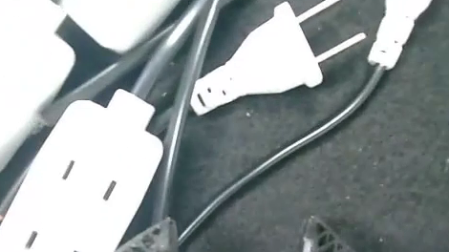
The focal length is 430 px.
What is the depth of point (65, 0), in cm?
12.4
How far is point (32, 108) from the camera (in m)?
0.128
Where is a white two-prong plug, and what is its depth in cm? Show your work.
Pixel: (274, 60)
Edges: (250, 32), (300, 85)
Span in the image = √((300 - 250)² + (85 - 32)²) = 73 px
Real span ≈ 2.2 cm
Depth = focal length × real span / span in the image = 430 × 2.2 / 73 = 13.0 cm
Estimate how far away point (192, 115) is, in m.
0.136
